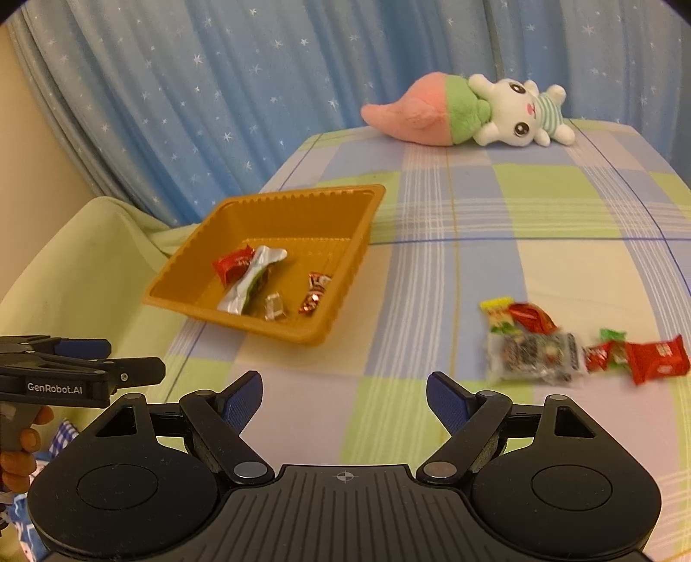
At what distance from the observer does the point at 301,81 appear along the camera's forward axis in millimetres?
671

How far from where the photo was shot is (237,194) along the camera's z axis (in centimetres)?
106.0

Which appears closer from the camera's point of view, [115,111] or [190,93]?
[190,93]

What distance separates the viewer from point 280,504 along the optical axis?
0.05 m

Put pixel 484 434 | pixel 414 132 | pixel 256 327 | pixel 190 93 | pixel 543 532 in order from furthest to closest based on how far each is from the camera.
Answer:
1. pixel 190 93
2. pixel 414 132
3. pixel 256 327
4. pixel 484 434
5. pixel 543 532

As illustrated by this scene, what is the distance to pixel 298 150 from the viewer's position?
0.70 meters

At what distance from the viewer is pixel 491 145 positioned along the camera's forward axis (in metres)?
0.48

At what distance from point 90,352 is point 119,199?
47.25 inches

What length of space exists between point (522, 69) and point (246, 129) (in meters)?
0.75

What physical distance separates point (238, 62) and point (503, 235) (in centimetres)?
78.2

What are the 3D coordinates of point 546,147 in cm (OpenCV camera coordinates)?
(35.1, -26.3, 43.6)

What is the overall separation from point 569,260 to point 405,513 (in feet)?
1.14

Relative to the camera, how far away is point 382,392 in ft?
0.88

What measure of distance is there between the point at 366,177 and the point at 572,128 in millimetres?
453

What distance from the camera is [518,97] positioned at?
0.39 metres

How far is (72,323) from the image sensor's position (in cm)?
81.5

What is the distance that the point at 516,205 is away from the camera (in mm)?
366

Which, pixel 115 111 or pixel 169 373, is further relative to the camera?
pixel 115 111

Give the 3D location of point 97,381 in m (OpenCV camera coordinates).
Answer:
(-0.131, 0.044, 0.131)

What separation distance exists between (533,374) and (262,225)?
0.40 m

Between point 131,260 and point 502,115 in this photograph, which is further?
point 131,260

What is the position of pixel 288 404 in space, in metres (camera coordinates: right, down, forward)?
(-0.052, 0.097, 0.285)

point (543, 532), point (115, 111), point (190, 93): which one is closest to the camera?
point (543, 532)
